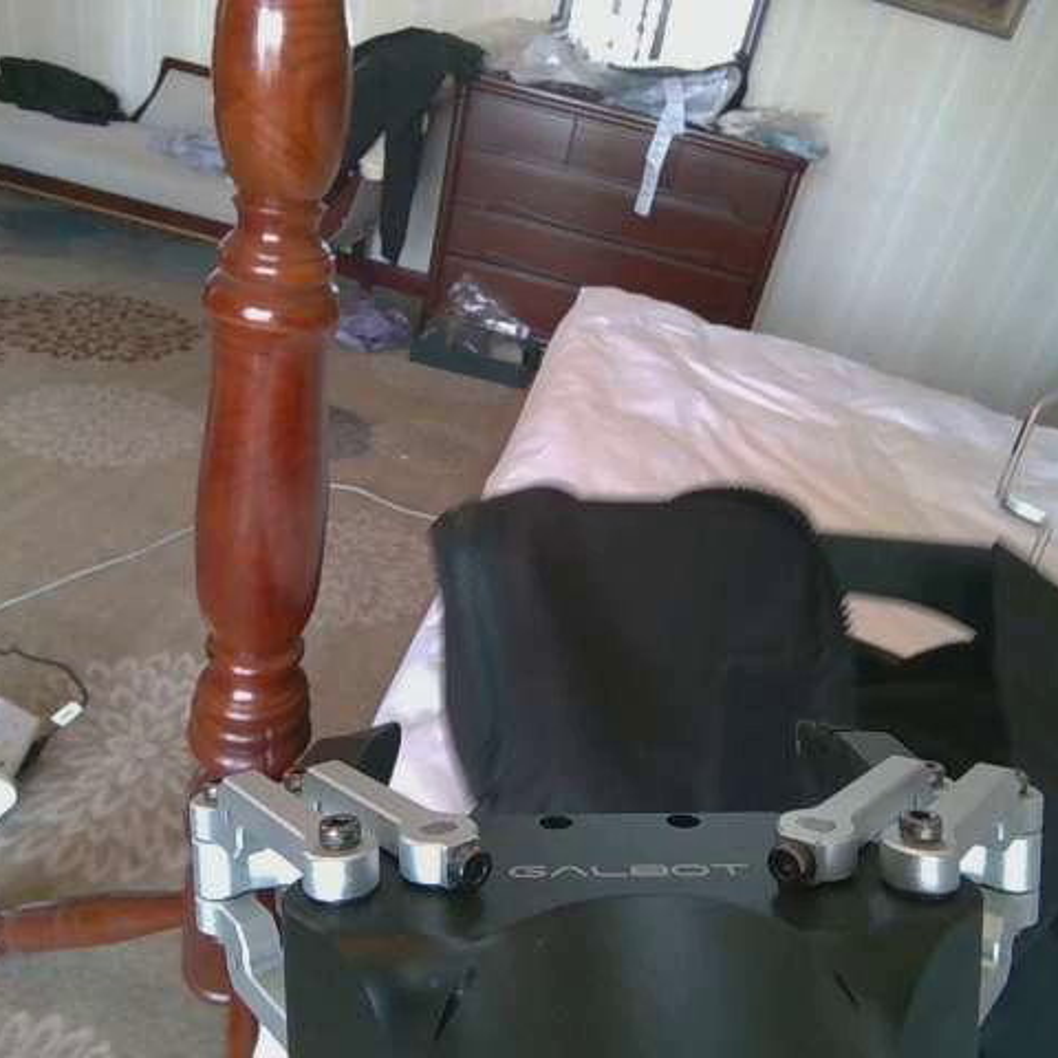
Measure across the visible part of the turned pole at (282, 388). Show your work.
Real size ≈ 7.1 cm
Endpoints: (211, 386), (322, 390)
Size in the image = √((322 - 211)² + (390 - 386)²) = 111 px
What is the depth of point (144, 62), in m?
3.342
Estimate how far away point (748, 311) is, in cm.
307.6
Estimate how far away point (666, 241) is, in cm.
299.2
